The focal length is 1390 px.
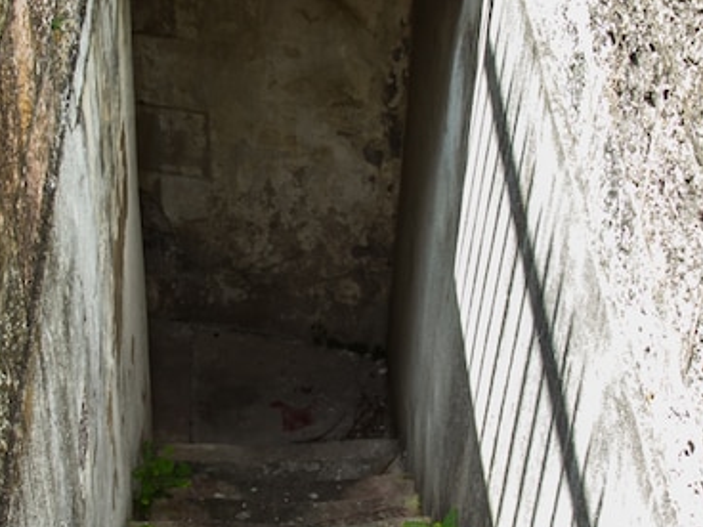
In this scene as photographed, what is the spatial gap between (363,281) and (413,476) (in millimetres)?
1774

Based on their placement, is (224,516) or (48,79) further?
(224,516)

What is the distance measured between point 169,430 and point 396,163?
6.37 feet

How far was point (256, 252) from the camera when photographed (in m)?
8.04

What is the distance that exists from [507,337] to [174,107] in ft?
11.9

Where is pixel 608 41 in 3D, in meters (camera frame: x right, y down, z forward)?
(0.58, -0.51, 3.17)

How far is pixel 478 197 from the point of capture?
486 cm

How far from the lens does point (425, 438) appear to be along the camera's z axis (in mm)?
6203

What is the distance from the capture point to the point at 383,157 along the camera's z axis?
7563 mm

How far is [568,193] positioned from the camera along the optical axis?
11.6ft

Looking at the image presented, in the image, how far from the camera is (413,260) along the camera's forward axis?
22.7 ft

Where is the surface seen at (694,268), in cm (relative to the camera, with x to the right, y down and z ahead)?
(63, 1, 261)

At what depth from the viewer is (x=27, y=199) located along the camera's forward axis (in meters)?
3.00

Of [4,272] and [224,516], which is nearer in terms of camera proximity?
[4,272]

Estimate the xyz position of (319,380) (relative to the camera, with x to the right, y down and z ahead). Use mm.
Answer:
(-186, 679, 8138)

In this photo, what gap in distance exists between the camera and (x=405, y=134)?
24.1ft

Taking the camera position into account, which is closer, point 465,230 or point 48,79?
point 48,79

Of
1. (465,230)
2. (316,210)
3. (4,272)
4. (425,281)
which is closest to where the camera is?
(4,272)

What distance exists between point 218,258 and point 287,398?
0.89m

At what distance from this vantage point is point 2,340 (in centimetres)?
272

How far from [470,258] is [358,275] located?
3077 millimetres

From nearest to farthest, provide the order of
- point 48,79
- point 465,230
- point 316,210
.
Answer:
point 48,79
point 465,230
point 316,210

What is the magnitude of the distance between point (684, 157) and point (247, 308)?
5.77m
